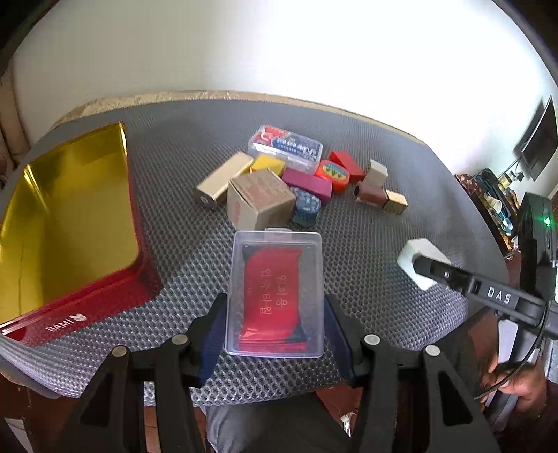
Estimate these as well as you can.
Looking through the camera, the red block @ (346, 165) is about 0.290 meters away.
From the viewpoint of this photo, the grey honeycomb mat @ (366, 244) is 0.241 meters away.
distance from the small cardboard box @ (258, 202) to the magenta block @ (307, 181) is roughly 0.099 meters
